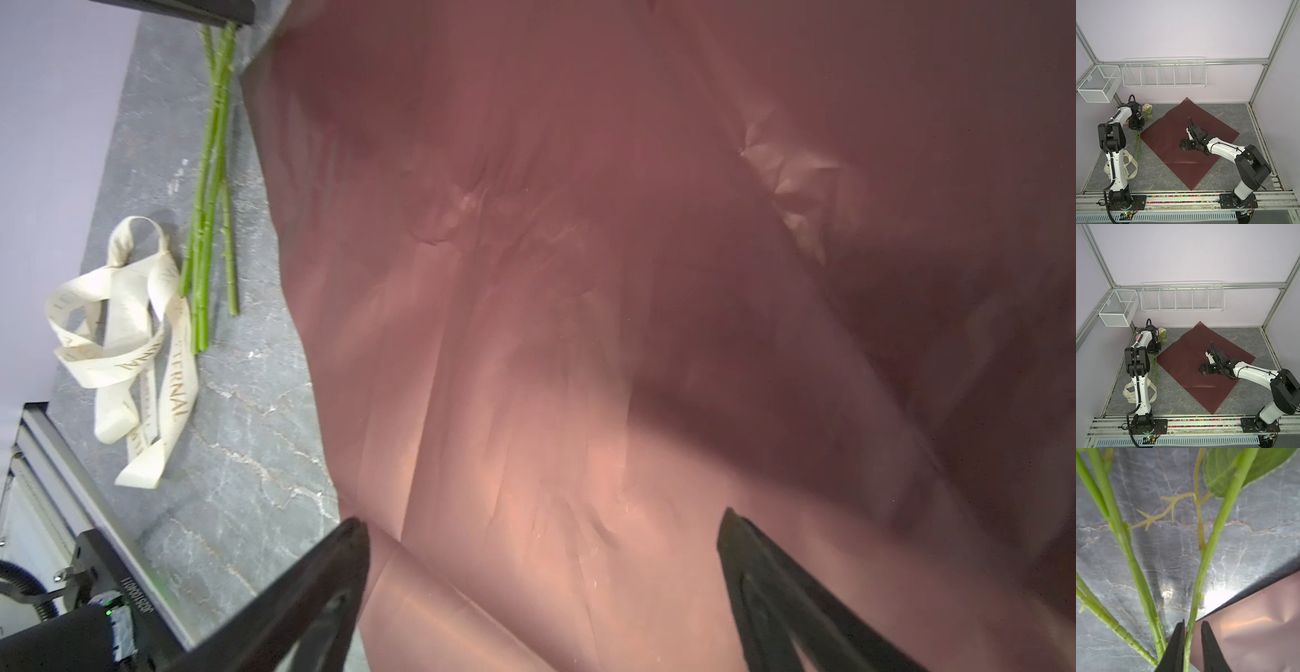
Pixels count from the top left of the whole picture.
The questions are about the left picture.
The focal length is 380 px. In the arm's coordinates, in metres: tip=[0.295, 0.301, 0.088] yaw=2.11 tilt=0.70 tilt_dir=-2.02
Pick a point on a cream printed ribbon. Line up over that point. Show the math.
Cream printed ribbon: at (128, 326)
Spot straight below the gripper: (610, 466)
Gap right in the image ≈ -0.399 m
Gap up in the image ≈ 0.071 m
Image right, in the arm's axes = (cos(yaw), sin(yaw)) = (cos(2.11), sin(2.11)) = (-0.513, 0.858)
Image up, in the arm's axes = (-sin(yaw), cos(yaw)) = (-0.858, -0.513)
Move = gap right × image right + gap up × image up = -0.399 × (-0.513, 0.858) + 0.071 × (-0.858, -0.513) = (0.144, -0.379) m
Target = tip + move = (0.295, 0.301) + (0.144, -0.379) = (0.439, -0.078) m
Distance to move = √(0.144² + (-0.379)²) = 0.405 m
Lined up already (within 0.02 m)? 0.405 ≥ 0.02, so no
